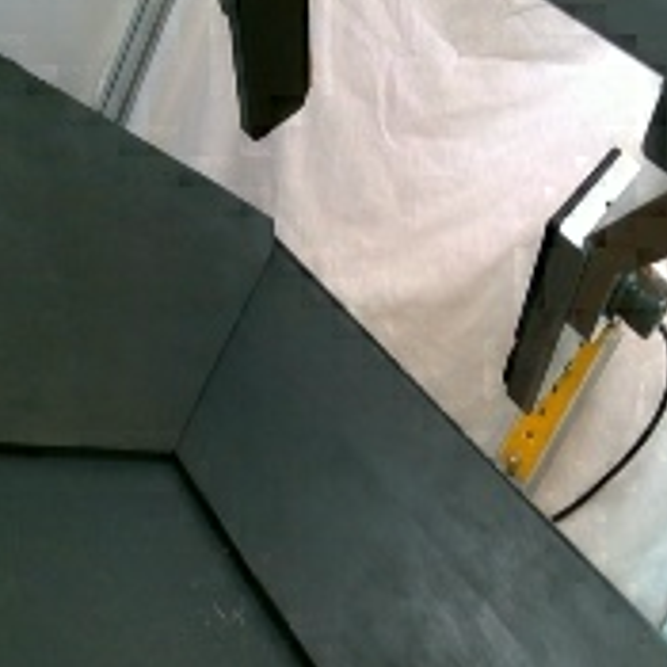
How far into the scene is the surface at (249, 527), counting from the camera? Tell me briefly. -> The distance between the lens and the surface at (249, 527) is 47.7 cm.
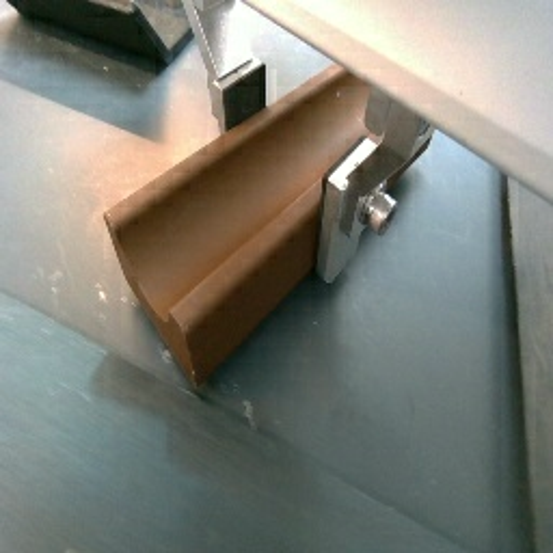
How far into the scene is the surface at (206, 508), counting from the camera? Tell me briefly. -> The distance between the lens and the surface at (206, 508) is 7.5 cm.
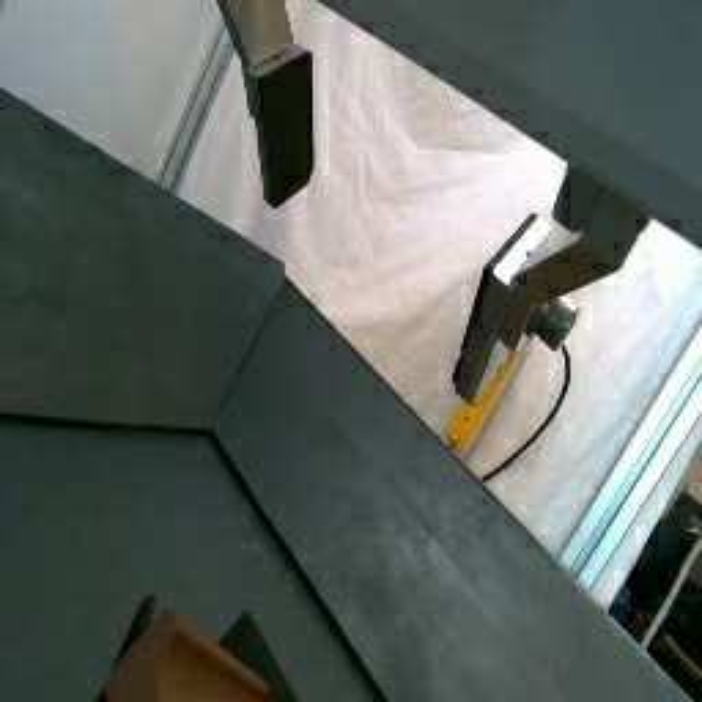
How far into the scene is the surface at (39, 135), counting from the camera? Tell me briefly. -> The distance between the lens and the surface at (39, 135) is 37.9 cm.
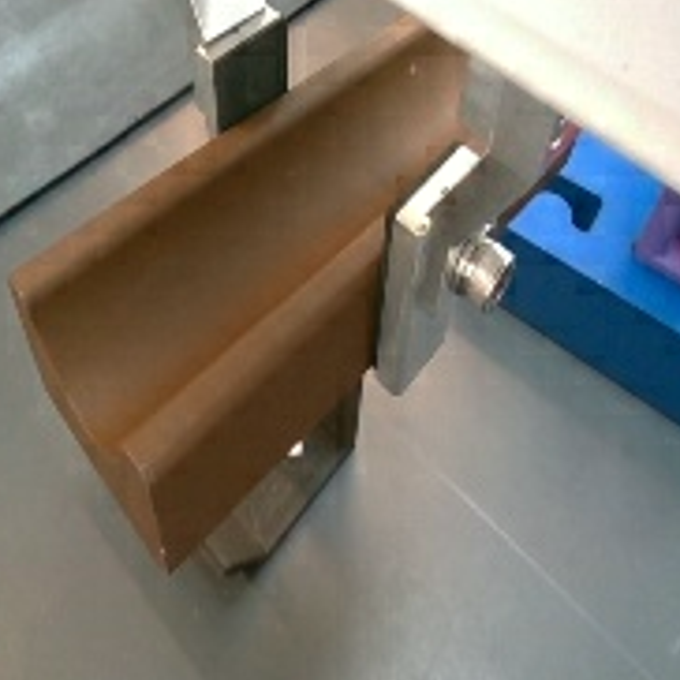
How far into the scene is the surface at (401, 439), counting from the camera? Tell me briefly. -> The distance between the lens and the surface at (401, 439) is 35.9 cm.
